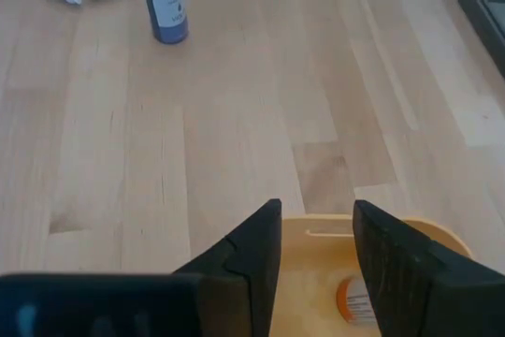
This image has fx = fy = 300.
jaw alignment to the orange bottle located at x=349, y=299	3.3 centimetres right; 10.7 centimetres down.
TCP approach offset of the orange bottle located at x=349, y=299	7.4 centimetres.
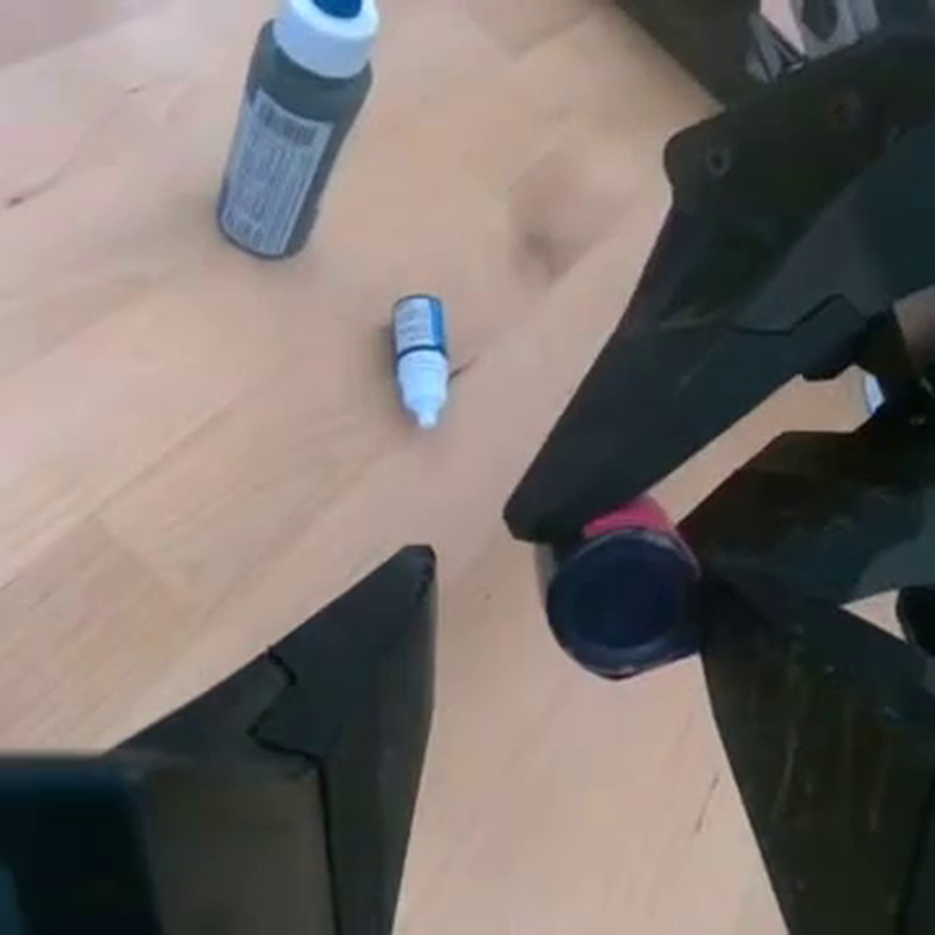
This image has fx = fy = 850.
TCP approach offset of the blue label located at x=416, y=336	20.0 centimetres.
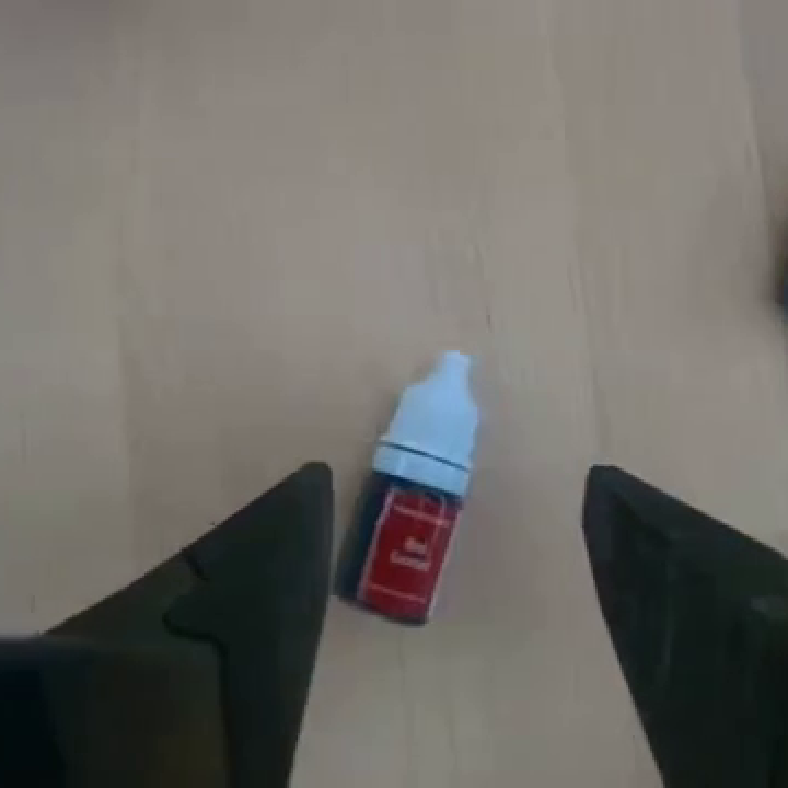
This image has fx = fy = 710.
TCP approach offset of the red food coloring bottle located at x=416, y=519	1.4 centimetres.
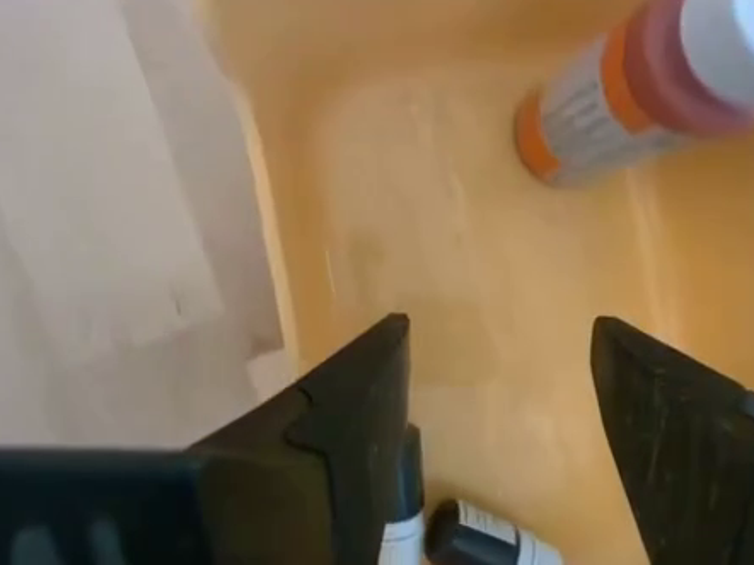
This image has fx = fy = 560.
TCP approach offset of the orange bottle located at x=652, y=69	2.6 centimetres.
